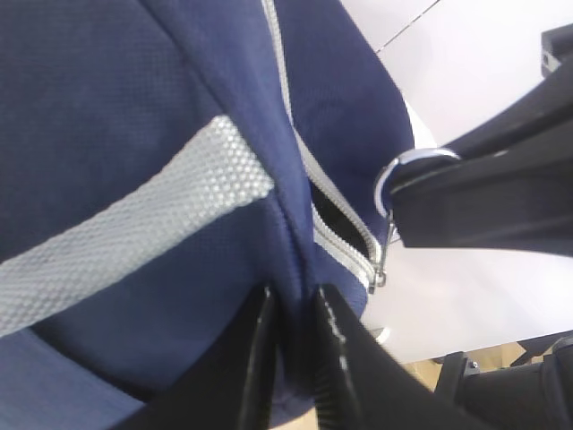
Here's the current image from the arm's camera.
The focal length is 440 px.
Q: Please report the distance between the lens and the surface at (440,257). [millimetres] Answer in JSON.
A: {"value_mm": 1184}
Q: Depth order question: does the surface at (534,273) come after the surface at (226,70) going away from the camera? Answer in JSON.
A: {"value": true}
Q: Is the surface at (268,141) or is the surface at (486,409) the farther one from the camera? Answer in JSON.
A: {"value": "surface at (486,409)"}
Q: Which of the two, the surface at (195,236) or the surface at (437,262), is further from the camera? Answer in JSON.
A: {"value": "surface at (437,262)"}
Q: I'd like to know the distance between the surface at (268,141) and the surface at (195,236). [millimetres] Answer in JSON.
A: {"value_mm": 28}
